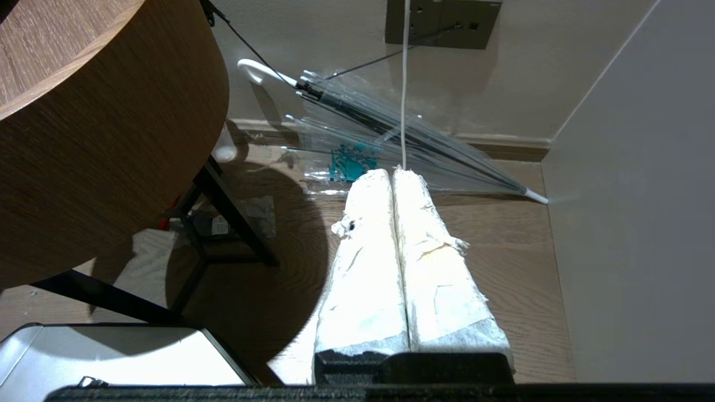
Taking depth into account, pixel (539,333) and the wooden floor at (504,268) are 0.134 m apart.
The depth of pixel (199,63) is 0.329 m.
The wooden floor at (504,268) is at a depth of 0.732 m.
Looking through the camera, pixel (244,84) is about 0.753 m away.
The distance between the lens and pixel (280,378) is 0.693 m.
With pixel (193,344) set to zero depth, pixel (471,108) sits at 0.278 m.
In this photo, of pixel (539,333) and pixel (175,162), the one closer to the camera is pixel (175,162).
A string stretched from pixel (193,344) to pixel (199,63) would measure 0.342 m.
